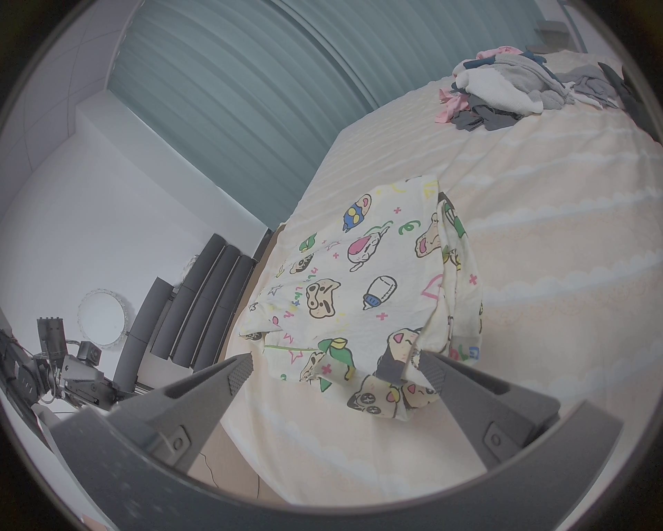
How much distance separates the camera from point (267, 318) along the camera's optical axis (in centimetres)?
21.7

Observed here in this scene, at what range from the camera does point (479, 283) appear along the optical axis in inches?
4.21

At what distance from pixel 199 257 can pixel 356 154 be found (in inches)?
62.19

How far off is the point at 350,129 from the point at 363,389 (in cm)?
115.3

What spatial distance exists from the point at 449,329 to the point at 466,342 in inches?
0.66

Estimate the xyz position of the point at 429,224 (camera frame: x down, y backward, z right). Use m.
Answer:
(-0.036, -0.142, 0.085)

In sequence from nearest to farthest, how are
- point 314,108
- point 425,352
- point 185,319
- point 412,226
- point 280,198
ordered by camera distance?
point 425,352
point 412,226
point 314,108
point 185,319
point 280,198

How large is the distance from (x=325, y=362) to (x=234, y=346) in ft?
0.979

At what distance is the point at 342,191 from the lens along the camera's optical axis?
16.56 inches

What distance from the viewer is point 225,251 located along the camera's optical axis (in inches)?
63.73

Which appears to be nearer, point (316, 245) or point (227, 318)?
point (316, 245)

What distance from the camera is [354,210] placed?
23.1 cm

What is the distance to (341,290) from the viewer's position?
0.181 meters

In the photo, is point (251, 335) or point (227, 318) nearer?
point (251, 335)

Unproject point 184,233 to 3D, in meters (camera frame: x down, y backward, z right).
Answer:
(-0.305, -1.382, -1.389)

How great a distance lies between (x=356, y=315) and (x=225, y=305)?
1.665 meters

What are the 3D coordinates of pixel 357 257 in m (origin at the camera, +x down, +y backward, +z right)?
(-0.008, -0.188, 0.027)

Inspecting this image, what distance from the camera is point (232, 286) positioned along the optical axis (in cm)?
157.0

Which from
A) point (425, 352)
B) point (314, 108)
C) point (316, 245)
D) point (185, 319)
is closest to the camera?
point (425, 352)

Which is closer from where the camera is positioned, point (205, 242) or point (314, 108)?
point (314, 108)

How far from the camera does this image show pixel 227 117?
1.061 meters

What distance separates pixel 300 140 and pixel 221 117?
713 millimetres

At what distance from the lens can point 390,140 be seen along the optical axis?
1.398 feet
